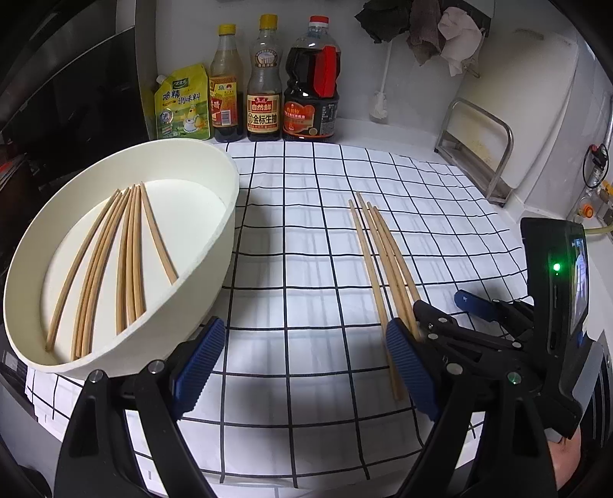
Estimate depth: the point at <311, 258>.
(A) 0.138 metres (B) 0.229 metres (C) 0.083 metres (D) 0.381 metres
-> (B)
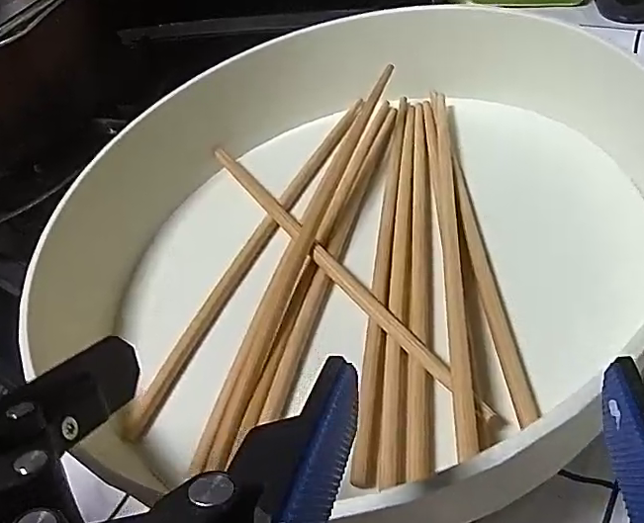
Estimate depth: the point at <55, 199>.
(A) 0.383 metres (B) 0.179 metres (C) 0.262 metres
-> (A)
